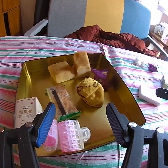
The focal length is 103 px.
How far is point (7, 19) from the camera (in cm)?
78.3
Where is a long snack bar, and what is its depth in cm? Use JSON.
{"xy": [60, 99], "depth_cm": 24.3}
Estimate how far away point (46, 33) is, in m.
1.001
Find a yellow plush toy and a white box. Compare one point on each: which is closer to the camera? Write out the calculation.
Yellow plush toy: at (91, 94), depth ≈ 23.2 cm
White box: at (27, 112), depth ≈ 17.8 cm
Comparison: 17.8 < 23.2
Answer: white box
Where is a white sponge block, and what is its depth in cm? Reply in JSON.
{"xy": [149, 95], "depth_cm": 28.1}
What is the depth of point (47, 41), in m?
0.506
